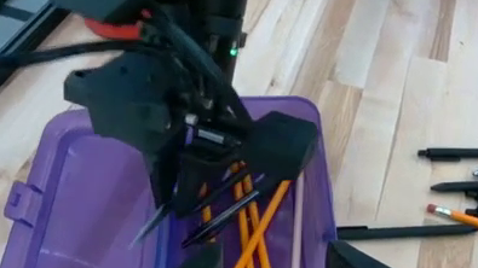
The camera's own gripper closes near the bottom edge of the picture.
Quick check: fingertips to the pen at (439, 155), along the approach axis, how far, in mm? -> 292 millimeters ahead.
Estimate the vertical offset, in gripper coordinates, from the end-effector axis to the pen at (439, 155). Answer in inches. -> Go 2 inches down.
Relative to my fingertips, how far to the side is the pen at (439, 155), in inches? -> Approximately 8 inches to the right.
